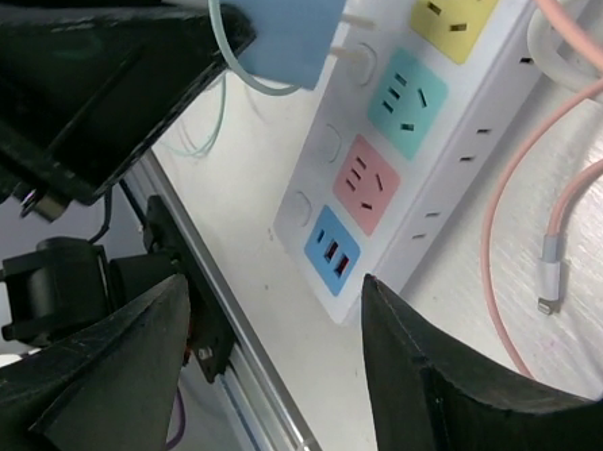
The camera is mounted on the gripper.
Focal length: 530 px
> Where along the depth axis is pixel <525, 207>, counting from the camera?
20.3 centimeters from the camera.
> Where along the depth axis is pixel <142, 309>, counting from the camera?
11.3 centimeters from the camera.
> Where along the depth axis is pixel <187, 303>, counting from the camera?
14.8 centimeters from the camera.
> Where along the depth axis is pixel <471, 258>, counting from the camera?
22.7 centimeters from the camera.
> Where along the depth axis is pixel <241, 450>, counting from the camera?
44.7 centimeters from the camera.
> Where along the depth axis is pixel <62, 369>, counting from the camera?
8.1 centimeters from the camera.
